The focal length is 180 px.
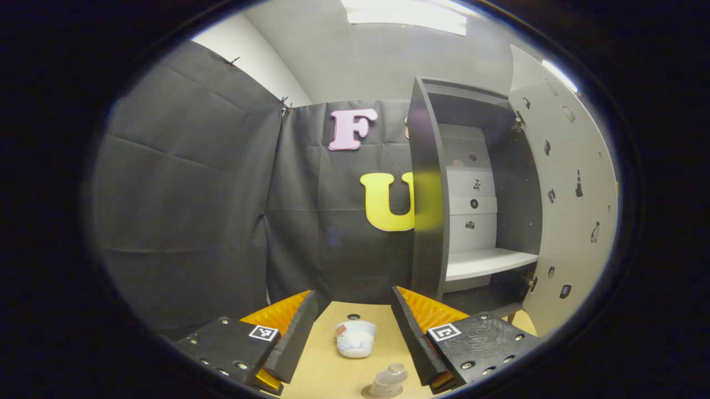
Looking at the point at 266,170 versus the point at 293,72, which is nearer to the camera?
the point at 266,170

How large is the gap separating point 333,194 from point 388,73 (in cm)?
221.5

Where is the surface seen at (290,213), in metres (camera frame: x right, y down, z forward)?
(-0.341, 0.070, 0.897)

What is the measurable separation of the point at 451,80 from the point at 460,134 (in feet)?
1.076

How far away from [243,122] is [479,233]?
1.291 meters

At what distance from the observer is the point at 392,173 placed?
0.880 metres

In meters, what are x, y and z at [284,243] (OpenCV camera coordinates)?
(-0.379, 0.258, 0.880)

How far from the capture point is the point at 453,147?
2.174 ft

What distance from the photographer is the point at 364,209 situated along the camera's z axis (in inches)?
33.91

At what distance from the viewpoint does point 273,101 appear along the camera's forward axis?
976mm

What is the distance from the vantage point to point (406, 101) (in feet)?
3.256

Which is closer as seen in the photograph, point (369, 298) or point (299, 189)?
point (369, 298)

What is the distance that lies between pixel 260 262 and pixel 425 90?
1111 millimetres

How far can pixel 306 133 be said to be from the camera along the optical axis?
3.308 feet

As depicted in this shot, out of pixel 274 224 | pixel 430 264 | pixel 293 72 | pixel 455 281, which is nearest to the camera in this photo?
pixel 430 264

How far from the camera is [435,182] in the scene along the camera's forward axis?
0.394m

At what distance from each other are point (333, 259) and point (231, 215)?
1.817ft

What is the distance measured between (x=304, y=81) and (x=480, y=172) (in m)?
2.685

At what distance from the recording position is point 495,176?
58.4 centimetres

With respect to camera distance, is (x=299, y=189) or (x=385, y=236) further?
(x=299, y=189)

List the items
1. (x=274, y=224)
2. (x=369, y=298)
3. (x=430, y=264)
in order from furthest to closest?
(x=274, y=224)
(x=369, y=298)
(x=430, y=264)

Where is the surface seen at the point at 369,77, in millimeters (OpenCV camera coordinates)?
(214, -1989, 1918)

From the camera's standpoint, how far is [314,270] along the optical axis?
85.1 centimetres
